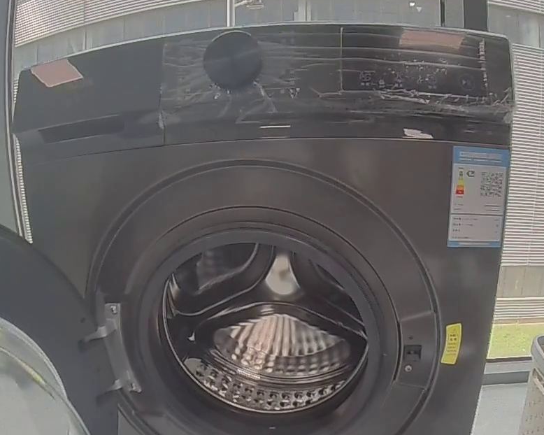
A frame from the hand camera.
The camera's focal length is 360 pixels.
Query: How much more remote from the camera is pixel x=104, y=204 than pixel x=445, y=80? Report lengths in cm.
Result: roughly 8.0 cm
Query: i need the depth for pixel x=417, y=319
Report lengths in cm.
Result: roughly 38.6 cm
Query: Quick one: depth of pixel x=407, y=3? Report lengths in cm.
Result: roughly 89.1 cm
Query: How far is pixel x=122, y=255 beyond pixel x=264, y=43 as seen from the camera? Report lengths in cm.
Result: roughly 6.5 cm
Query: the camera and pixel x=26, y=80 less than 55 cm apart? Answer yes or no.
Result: yes
